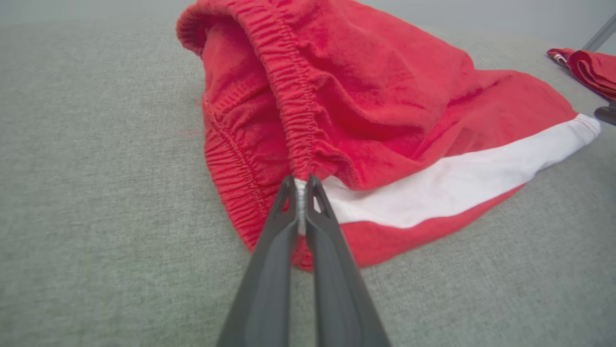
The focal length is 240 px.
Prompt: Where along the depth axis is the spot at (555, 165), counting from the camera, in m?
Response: 0.180 m

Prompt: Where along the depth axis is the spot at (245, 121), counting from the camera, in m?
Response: 0.108 m

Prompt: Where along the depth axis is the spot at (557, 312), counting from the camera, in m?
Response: 0.115 m

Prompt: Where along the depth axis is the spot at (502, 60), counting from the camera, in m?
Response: 0.287 m

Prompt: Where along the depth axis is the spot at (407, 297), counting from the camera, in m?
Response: 0.110 m

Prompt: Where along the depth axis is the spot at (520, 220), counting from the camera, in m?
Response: 0.143 m

